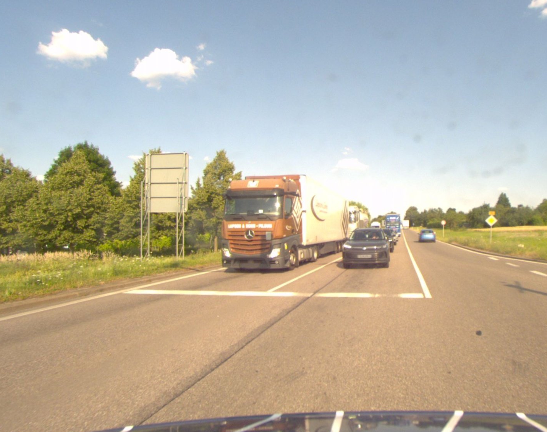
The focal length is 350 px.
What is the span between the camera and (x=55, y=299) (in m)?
9.58

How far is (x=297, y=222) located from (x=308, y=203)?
1.92 metres

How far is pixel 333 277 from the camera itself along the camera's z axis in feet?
39.9

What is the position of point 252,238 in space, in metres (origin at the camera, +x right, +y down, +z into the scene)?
(-0.61, 0.79, 12.76)

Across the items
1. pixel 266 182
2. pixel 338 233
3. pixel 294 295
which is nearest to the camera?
pixel 294 295

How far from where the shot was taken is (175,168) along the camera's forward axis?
59.2ft

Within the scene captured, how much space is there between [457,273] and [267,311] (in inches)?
303

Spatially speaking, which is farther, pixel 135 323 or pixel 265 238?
pixel 265 238

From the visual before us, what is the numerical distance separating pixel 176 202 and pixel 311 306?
36.7 ft

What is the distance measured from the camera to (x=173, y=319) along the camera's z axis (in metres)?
7.29

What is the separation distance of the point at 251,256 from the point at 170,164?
7.61m

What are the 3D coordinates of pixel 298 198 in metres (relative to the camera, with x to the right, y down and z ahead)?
(1.16, -0.73, 14.66)

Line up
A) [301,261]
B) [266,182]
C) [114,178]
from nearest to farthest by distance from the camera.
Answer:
[266,182] → [301,261] → [114,178]

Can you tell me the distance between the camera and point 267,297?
9016 millimetres

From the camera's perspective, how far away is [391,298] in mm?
7948

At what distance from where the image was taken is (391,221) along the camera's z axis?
59.8m

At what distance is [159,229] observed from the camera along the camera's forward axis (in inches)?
1230

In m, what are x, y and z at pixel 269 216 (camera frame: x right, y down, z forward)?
(-0.04, 0.04, 12.91)

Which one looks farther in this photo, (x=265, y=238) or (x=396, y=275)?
(x=265, y=238)

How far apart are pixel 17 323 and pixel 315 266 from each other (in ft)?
35.1

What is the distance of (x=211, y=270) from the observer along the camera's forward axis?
1554cm

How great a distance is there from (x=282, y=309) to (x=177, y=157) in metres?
12.3

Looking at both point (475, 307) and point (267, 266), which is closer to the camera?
point (475, 307)
